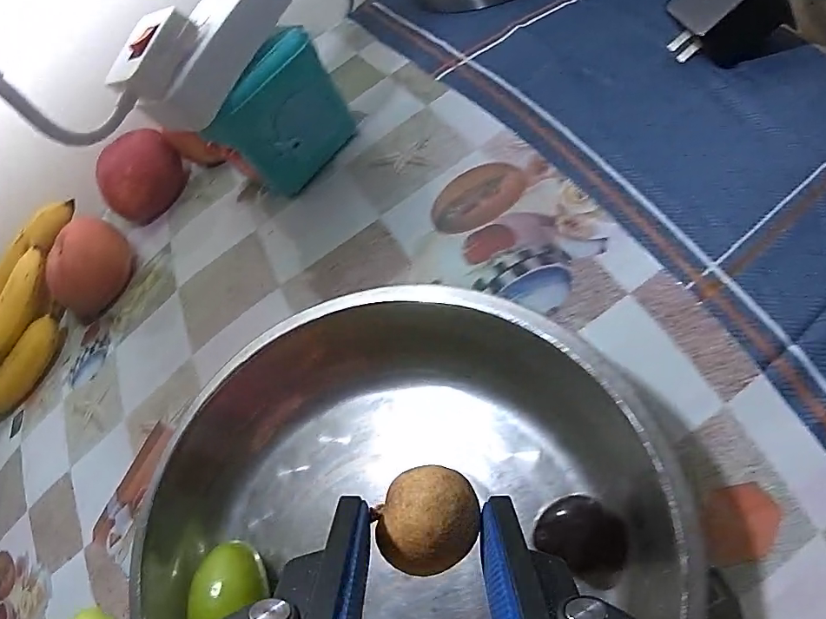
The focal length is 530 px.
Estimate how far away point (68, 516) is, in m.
0.30
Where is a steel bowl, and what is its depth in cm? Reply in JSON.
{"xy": [375, 384], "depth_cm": 23.6}
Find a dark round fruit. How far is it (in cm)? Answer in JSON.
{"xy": [578, 529], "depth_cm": 16.6}
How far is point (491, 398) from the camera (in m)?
0.21
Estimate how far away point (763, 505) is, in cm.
15.8
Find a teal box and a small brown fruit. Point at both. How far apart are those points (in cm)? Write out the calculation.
Teal box: pixel (283, 117), depth ≈ 27.6 cm
Small brown fruit: pixel (428, 516), depth ≈ 11.7 cm
Difference across the image ≈ 19.8 cm
Depth difference = 27.6 - 11.7 = 15.9 cm
Distance = √(difference across the image² + depth difference²) = √(19.8² + 15.9²) = 25.4 cm
